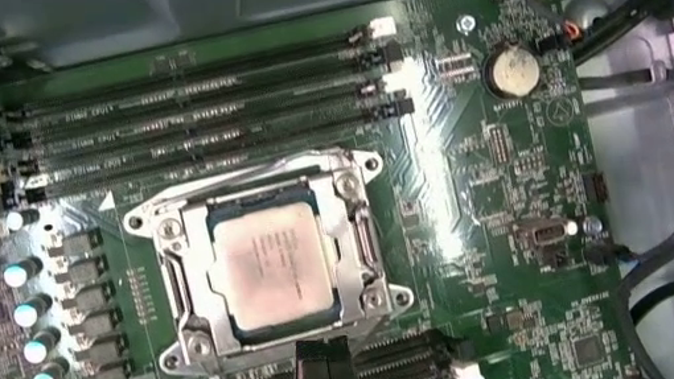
Suppose a robot drags the cpu cover at [180, 289] a little to the left. Relative to the image, is that toward the centre or away from the centre? Answer in JSON.
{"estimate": "away from the centre"}

To centre the coin battery at [514, 71] in the photo, should the coin battery at [514, 71] be slid left or right, as seen from the camera? Answer in JSON.
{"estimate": "left"}

Would it be wrong to say the coin battery at [514, 71] is in the left half of the picture? Answer in JSON.
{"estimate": "yes"}

If the cpu cover at [180, 289] were dragged vertically to the bottom of the photo, would the bottom-left quarter contain it? Answer in JSON.
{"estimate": "yes"}

